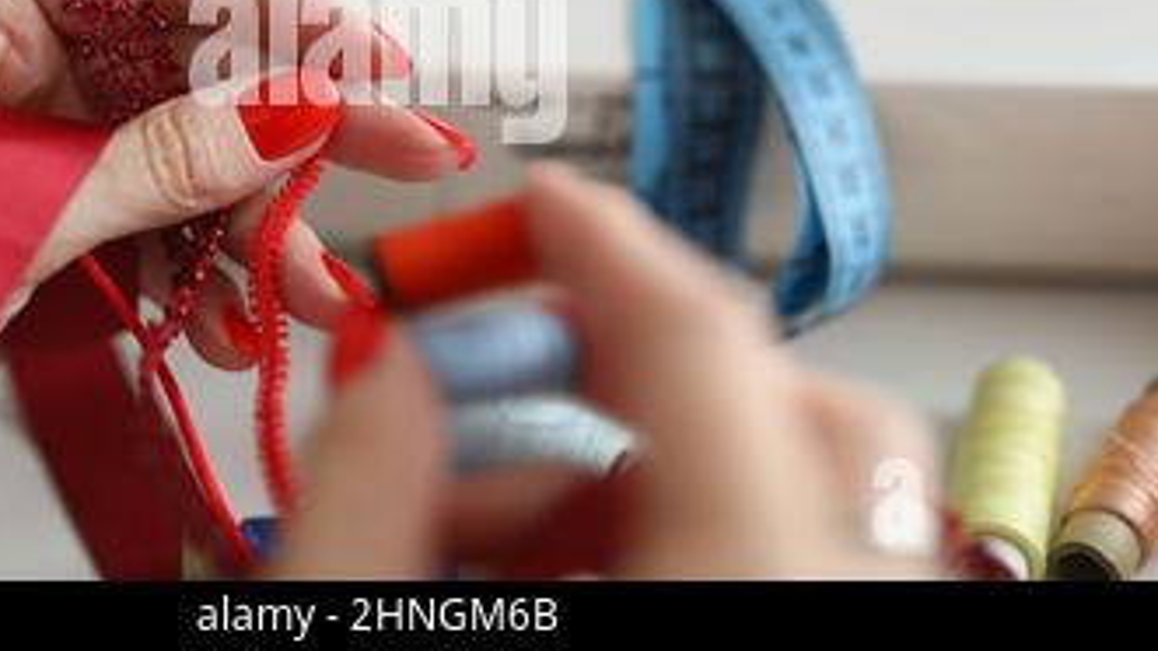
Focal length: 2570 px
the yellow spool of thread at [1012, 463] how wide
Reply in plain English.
Maybe 2.9 centimeters.
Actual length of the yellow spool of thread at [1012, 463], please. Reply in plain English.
5.7 centimeters end to end.
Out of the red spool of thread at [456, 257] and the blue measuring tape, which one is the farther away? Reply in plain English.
Farther: the blue measuring tape
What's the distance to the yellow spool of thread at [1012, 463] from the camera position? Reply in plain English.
The camera is 70.3 centimeters from the yellow spool of thread at [1012, 463].
